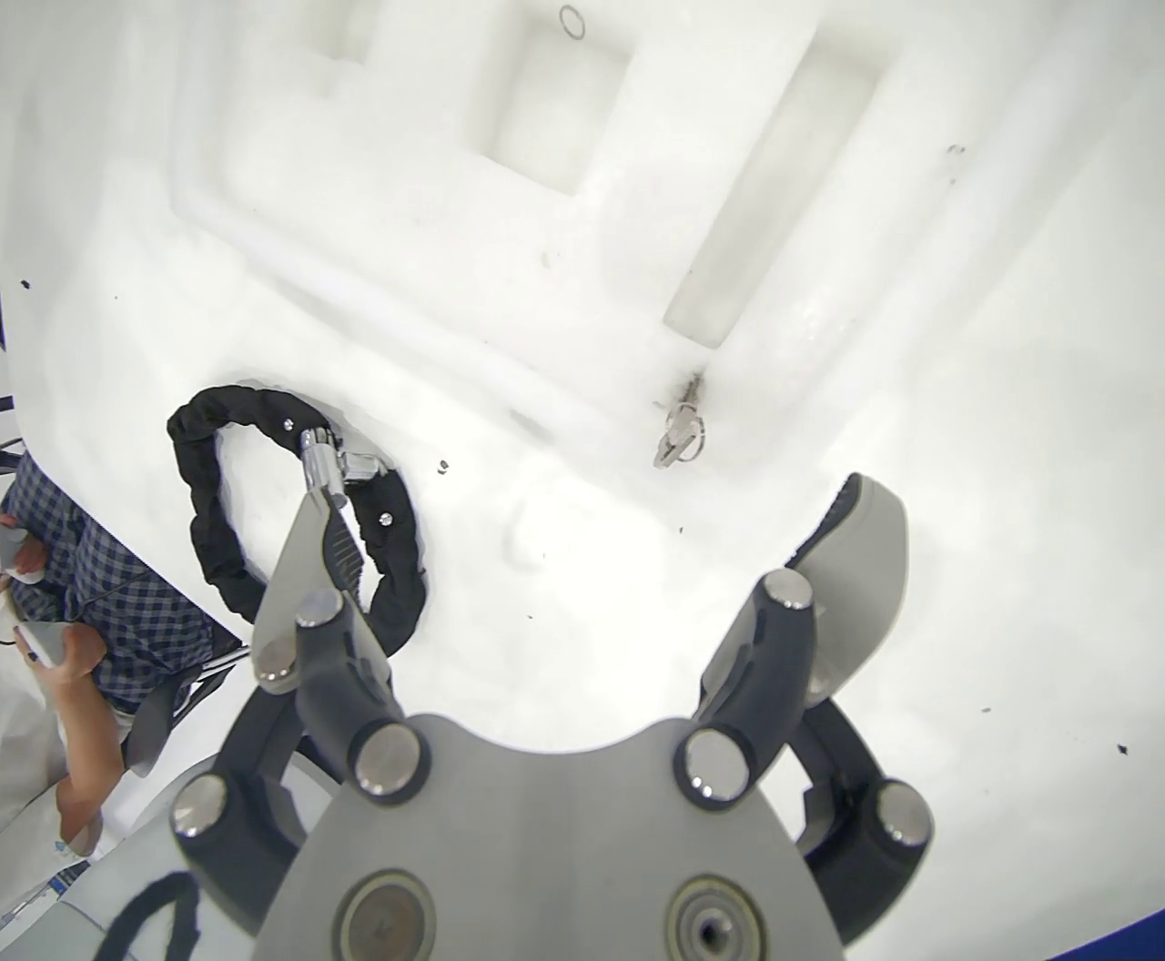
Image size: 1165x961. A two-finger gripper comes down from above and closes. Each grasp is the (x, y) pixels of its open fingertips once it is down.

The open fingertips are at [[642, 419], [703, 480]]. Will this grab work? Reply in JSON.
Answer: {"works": true}

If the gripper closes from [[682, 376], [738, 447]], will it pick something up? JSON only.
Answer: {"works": false, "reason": "slips"}

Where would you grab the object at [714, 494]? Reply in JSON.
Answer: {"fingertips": [[646, 430], [713, 450]]}

